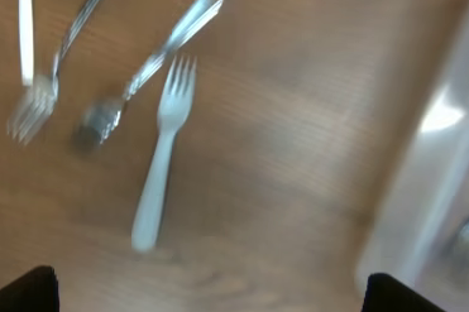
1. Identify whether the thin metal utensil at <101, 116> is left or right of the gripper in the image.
In the photo, the thin metal utensil at <101, 116> is found to the left of the gripper.
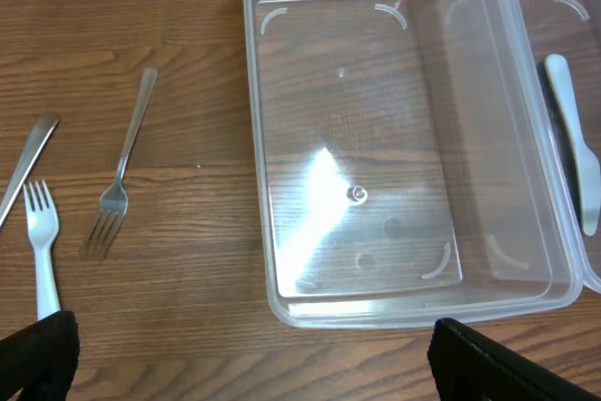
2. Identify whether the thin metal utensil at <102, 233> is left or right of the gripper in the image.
In the photo, the thin metal utensil at <102, 233> is found to the left of the gripper.
